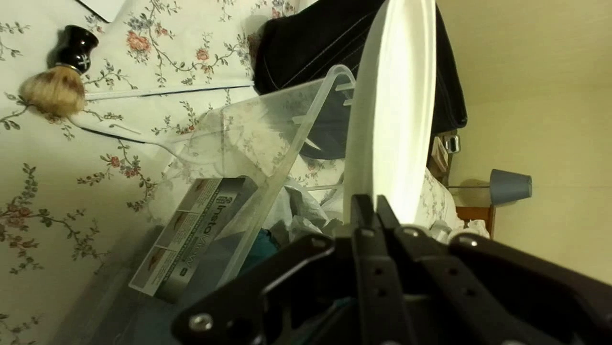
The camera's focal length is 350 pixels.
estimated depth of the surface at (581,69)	175.9 centimetres
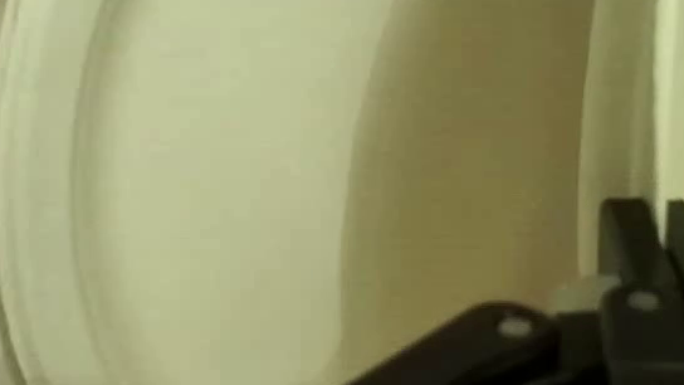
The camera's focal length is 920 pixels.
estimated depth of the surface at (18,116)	19.9 centimetres
